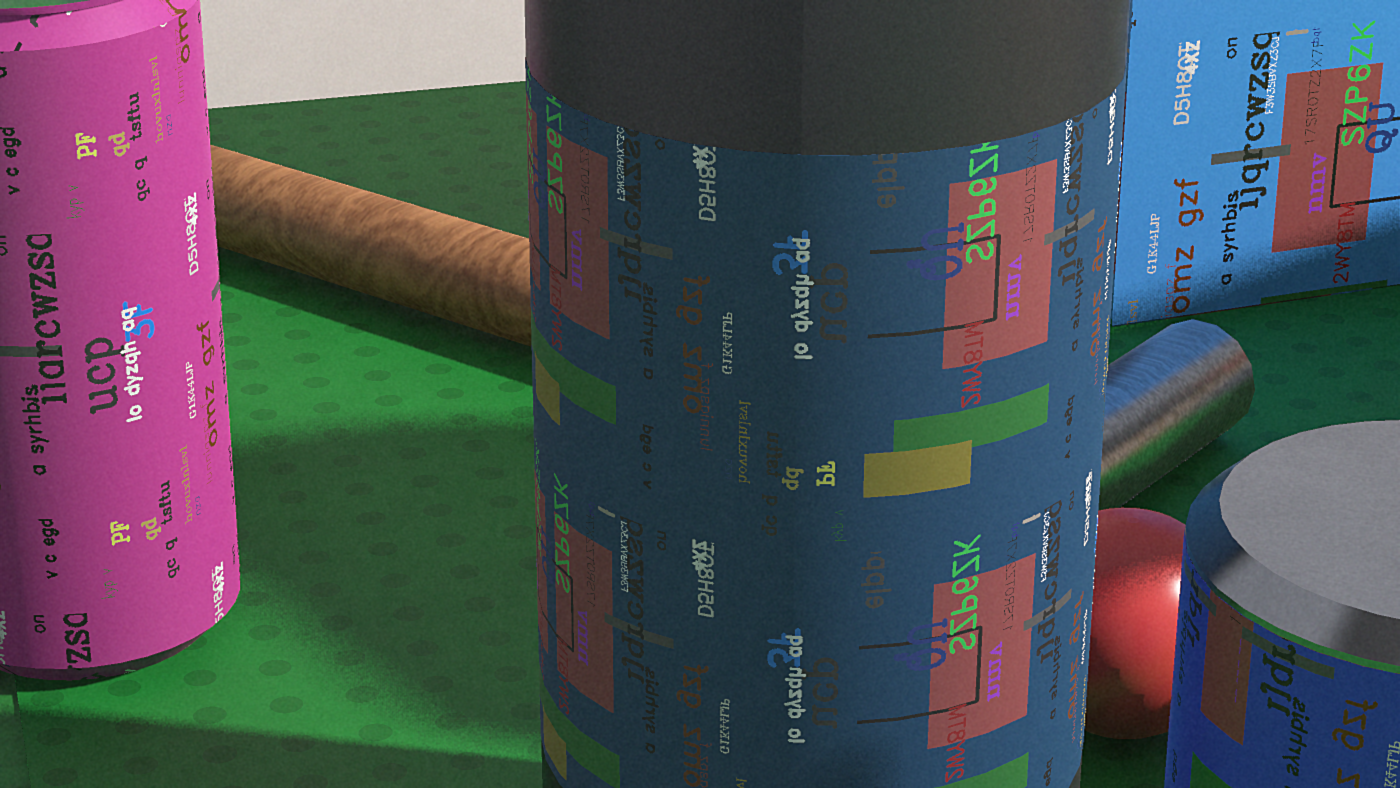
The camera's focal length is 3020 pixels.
Operator: the depth at pixel (244, 477)?
Robot: 26.2 in.
Operator: Camera distance of pixel (835, 465)?
Robot: 16.7 in.
Operator: Which is further off, pixel (1125, 474) or pixel (1022, 109)?
Robot: Pixel (1125, 474).
Operator: Quick check: how far is pixel (1125, 474) from pixel (835, 465)?
Robot: 8.7 in.
Operator: I want to know how far pixel (338, 229) is from the camera.
Robot: 29.4 in.
